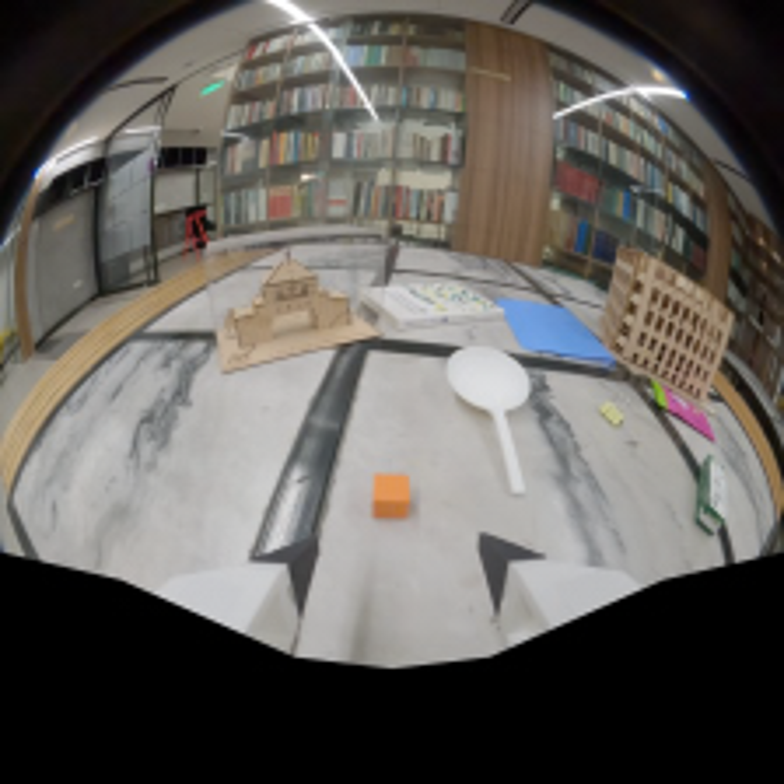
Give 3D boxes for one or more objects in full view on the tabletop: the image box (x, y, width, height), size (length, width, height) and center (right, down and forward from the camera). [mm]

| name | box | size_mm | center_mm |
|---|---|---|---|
| orange cube | [374, 476, 36, 42] | [29, 26, 29] | [0, 92, 250] |

